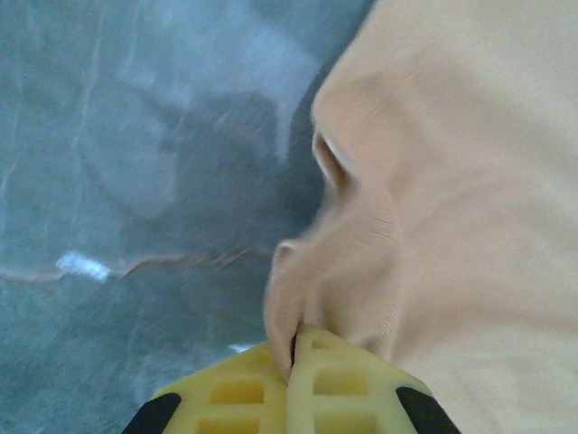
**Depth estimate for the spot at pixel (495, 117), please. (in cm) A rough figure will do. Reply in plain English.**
The spot at pixel (495, 117) appears at a camera distance of 10 cm.

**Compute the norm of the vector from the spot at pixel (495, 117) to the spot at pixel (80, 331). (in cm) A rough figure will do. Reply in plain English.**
The spot at pixel (495, 117) and the spot at pixel (80, 331) are 13 cm apart.

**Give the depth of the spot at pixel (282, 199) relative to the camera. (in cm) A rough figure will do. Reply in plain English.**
Relative to the camera, the spot at pixel (282, 199) sits at a depth of 10 cm.

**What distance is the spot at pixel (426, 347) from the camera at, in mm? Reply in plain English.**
The camera is separated from the spot at pixel (426, 347) by 112 mm.

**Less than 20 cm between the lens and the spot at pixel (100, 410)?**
Yes.

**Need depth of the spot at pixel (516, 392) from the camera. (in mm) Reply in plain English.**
Measured from the camera, the spot at pixel (516, 392) is 127 mm away.

